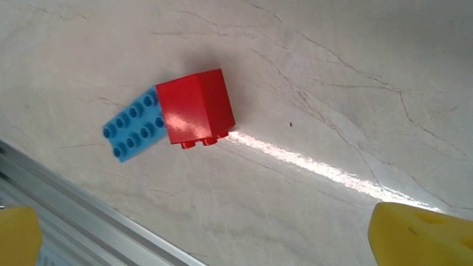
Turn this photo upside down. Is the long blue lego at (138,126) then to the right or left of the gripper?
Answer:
right
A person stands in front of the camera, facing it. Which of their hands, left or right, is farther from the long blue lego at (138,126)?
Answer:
left
